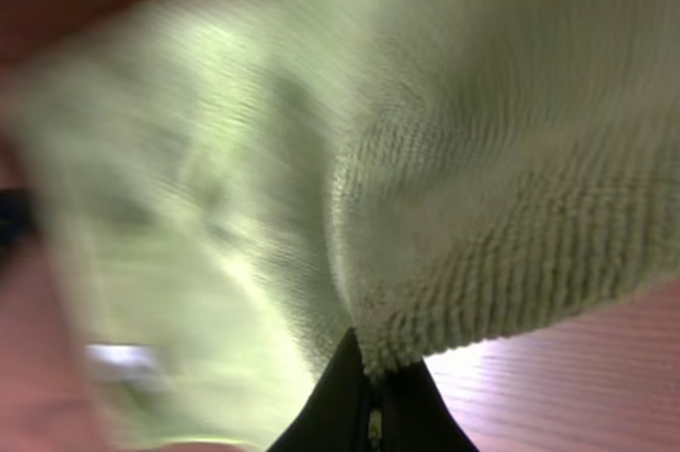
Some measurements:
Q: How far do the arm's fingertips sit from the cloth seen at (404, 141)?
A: The fingertips are 10.6 cm from the cloth.
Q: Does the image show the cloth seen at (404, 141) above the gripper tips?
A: Yes.
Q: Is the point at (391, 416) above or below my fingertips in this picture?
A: In the picture, the point at (391, 416) is below the fingertips.
